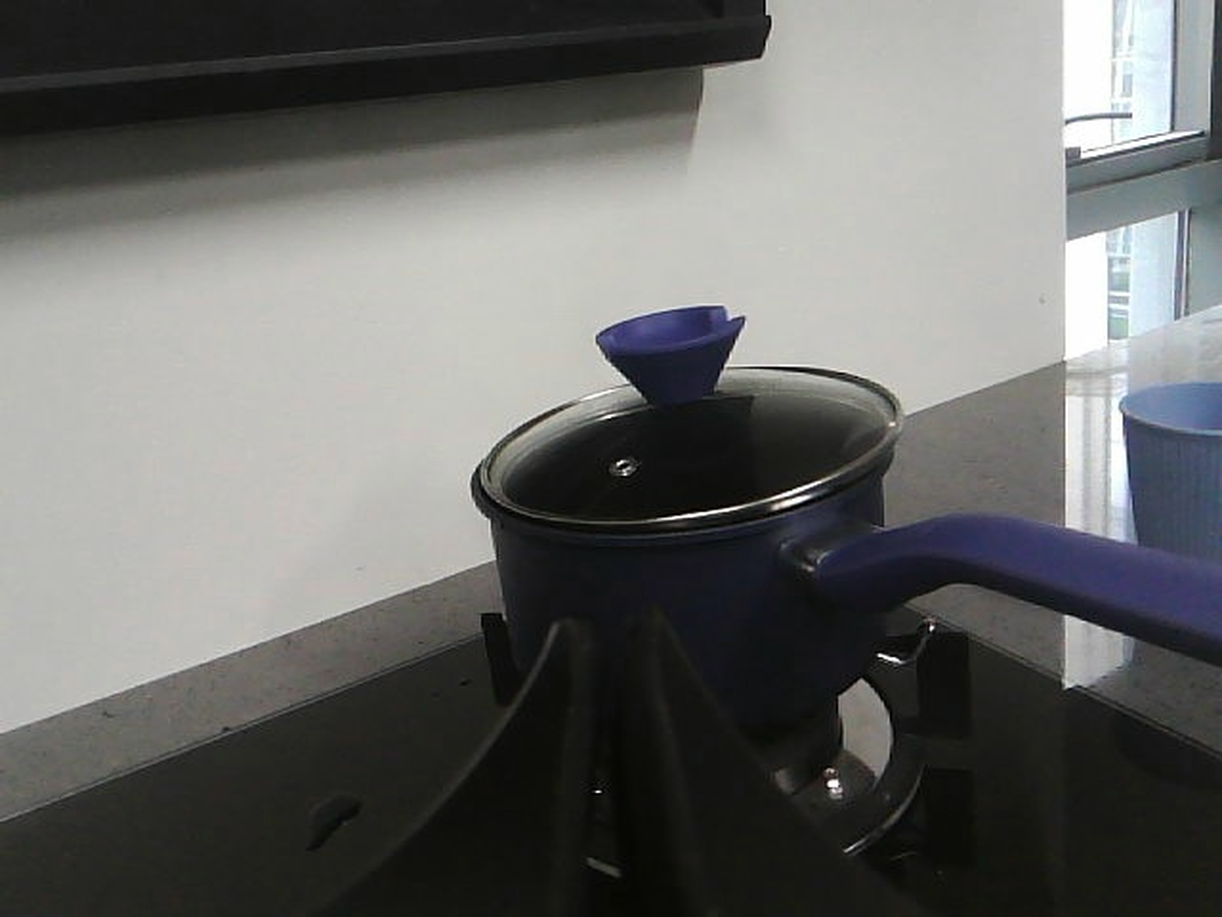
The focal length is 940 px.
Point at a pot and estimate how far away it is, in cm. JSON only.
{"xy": [760, 491], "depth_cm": 30.9}
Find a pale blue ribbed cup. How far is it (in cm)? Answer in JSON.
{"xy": [1156, 440], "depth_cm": 45.3}
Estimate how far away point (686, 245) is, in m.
0.666
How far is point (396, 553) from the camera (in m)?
0.613
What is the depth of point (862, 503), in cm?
31.7
